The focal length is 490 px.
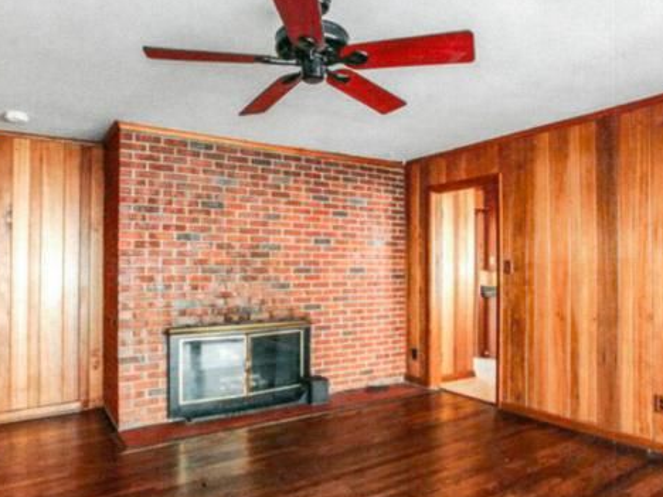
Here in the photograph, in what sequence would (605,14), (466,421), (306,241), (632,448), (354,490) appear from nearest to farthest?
1. (605,14)
2. (354,490)
3. (632,448)
4. (466,421)
5. (306,241)

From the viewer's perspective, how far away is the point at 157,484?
2.72 m

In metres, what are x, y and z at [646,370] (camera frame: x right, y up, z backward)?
(2.09, -0.81, -3.10)

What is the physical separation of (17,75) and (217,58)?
162cm

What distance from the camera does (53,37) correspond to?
2.39 m

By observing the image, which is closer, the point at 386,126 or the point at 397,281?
the point at 386,126

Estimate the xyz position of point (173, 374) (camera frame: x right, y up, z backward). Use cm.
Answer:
(-123, -99, -380)

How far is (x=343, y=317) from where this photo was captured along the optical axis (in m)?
4.75

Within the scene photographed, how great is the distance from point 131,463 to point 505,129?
11.9ft

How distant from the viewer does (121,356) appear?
3.66 meters

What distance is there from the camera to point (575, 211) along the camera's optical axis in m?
3.55

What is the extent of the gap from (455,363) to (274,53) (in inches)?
154

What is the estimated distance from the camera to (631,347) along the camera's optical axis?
3193 millimetres

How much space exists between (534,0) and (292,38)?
40.1 inches

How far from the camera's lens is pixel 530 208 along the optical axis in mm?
3882

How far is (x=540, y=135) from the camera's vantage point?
3812 millimetres

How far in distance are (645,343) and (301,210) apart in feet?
9.63

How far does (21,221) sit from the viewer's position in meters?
4.07

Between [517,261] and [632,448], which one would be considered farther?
[517,261]

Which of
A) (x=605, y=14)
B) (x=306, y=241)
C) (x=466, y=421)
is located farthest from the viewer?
(x=306, y=241)

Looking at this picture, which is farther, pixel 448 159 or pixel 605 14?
pixel 448 159

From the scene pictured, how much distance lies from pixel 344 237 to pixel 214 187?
1364 mm

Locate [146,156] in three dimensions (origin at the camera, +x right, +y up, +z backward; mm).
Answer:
(-1414, 701, -3832)
